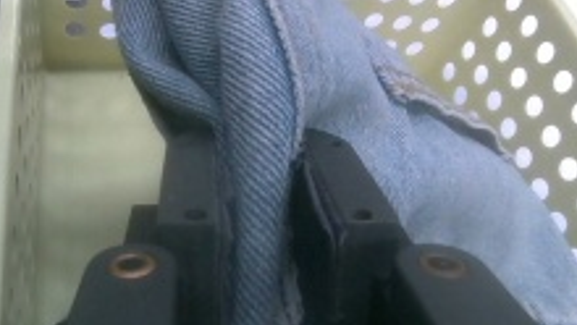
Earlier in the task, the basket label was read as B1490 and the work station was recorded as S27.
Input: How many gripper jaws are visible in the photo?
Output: Two jaws
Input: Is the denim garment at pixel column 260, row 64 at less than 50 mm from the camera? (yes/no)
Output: No.
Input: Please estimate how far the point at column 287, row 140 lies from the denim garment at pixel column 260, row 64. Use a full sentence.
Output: In the real scene, the point at column 287, row 140 and the denim garment at pixel column 260, row 64 are separated by 13 mm, point to point.
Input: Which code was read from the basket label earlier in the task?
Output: B1490
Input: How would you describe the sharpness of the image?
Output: The image is somewhat soft and low in resolution, although the weave of the fabric remains visible.
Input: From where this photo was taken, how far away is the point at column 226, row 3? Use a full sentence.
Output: The camera sees the point at column 226, row 3 at a depth of 95 mm.
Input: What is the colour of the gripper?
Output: Black
